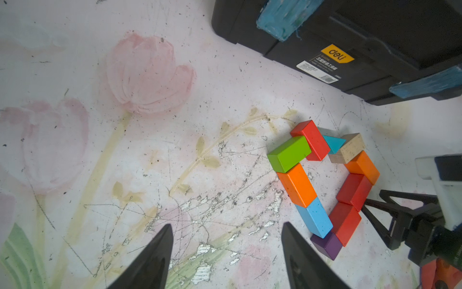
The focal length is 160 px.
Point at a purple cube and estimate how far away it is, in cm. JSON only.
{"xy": [328, 245], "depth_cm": 25.5}
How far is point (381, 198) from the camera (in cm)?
34.7
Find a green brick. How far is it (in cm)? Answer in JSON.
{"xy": [294, 149], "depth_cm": 25.1}
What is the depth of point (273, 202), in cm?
26.6
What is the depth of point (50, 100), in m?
0.187
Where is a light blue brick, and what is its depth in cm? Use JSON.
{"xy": [315, 217], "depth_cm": 25.4}
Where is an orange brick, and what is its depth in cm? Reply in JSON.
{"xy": [294, 180], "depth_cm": 24.6}
